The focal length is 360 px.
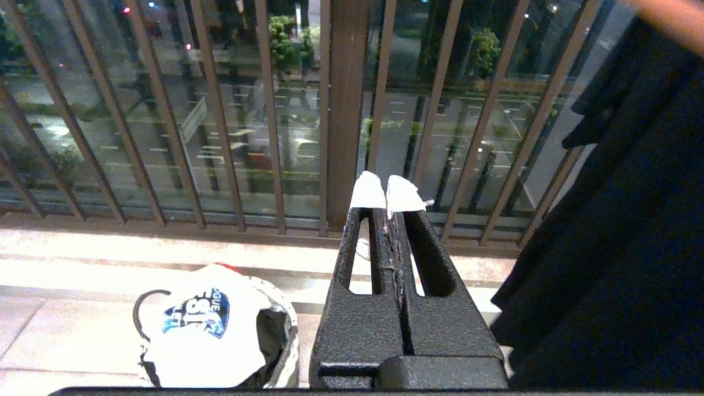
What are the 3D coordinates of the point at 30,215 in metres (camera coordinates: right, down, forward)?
(-1.122, 0.065, 1.220)

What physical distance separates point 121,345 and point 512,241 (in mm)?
1359

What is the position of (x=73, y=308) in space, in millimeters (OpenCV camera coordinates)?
(-969, 384, 1213)

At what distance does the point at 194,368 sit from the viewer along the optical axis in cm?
73.0

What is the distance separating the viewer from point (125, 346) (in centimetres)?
113.7

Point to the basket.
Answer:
[283,335]

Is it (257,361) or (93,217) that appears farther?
(93,217)

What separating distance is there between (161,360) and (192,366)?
0.204 ft

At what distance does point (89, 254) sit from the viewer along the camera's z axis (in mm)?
1154

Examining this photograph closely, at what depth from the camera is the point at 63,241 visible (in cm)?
117.8

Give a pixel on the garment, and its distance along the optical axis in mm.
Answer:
[203,324], 756 mm

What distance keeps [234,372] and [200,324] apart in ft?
0.409

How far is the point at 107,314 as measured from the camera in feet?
3.933

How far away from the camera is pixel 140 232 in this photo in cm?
120.0

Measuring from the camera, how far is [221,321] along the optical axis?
0.768 meters

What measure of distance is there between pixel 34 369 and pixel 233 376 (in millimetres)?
812

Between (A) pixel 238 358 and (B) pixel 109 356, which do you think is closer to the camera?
(A) pixel 238 358

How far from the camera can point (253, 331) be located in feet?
2.622
